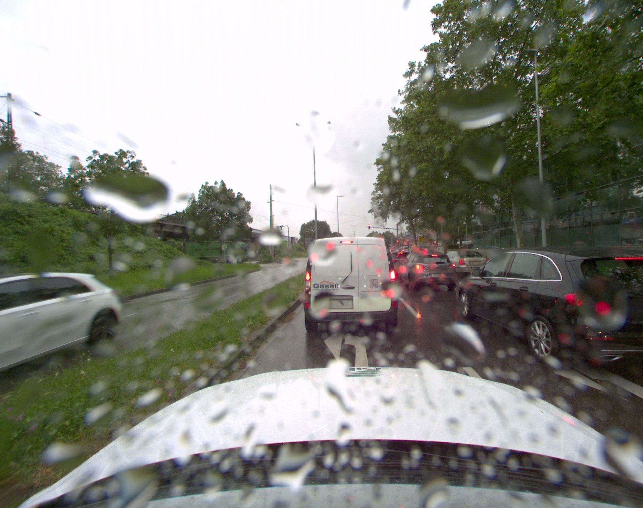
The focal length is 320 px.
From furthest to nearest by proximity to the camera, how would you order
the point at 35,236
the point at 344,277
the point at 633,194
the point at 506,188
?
the point at 633,194
the point at 35,236
the point at 506,188
the point at 344,277

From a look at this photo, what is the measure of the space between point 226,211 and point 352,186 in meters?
27.9

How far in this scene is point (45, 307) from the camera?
5.26 metres

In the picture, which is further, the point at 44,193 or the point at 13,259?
the point at 44,193

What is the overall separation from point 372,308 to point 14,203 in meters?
31.8

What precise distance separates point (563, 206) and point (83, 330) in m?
42.8

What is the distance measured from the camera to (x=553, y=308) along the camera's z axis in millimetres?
3694

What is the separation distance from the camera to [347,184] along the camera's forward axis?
18.0 ft

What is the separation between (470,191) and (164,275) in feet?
74.6

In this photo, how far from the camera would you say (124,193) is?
57.4 ft

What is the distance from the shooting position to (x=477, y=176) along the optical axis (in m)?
19.4

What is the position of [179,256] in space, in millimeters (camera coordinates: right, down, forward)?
(-15309, 245, 36285)

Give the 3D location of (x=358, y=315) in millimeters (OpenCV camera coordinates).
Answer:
(676, 1063, 5478)

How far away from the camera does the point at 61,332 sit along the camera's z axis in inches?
214

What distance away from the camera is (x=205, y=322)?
583 cm

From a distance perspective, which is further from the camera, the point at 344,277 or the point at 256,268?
the point at 256,268

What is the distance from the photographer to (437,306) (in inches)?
435

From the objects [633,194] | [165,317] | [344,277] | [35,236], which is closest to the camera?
[344,277]

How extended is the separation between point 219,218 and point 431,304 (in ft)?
95.2

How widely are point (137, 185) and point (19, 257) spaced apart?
23.8 ft

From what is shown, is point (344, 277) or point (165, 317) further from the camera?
point (165, 317)

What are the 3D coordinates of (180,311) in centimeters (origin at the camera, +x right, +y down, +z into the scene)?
(-395, 163, 949)

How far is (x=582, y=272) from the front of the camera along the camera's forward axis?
139 inches
